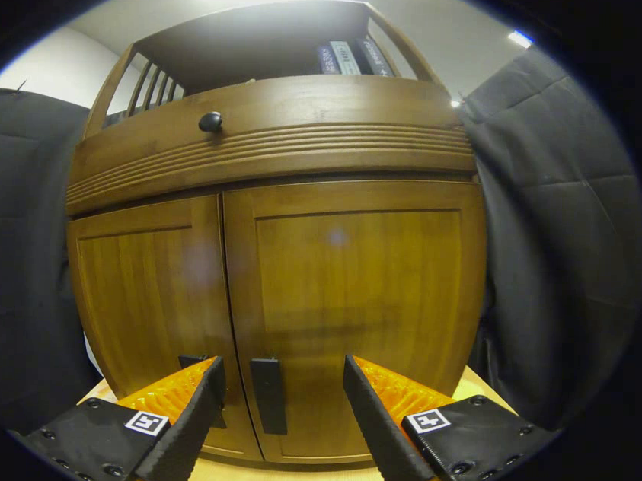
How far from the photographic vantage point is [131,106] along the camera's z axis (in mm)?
343

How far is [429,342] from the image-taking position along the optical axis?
22.9 cm

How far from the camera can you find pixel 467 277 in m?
0.225

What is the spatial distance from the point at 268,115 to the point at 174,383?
27.7 cm

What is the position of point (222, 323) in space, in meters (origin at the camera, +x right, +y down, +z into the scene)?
(-0.102, 0.099, 0.228)

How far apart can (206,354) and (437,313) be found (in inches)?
10.32

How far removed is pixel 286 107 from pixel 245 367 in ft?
1.079

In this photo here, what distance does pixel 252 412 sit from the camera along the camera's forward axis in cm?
23.4

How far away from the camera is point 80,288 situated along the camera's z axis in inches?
8.64

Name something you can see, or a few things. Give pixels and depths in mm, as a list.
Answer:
- round dark knob [210, 120]: 209 mm

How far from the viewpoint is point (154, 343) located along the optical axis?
22.8cm

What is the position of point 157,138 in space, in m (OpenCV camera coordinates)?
(-0.191, -0.149, 0.225)

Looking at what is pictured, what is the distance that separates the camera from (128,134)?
22.4cm

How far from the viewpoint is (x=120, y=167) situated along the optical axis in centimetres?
22.2

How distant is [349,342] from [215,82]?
84.1 cm
